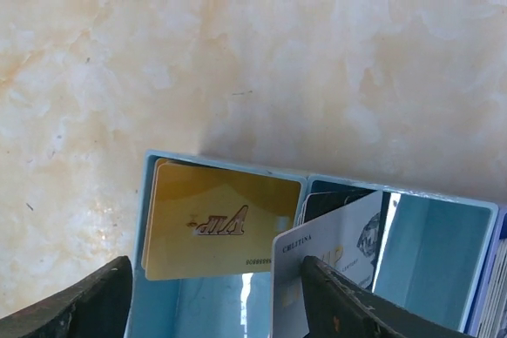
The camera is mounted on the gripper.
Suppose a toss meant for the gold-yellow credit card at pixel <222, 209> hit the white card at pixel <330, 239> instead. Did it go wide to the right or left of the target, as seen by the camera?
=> Right.
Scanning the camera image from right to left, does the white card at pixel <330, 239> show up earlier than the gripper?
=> Yes.
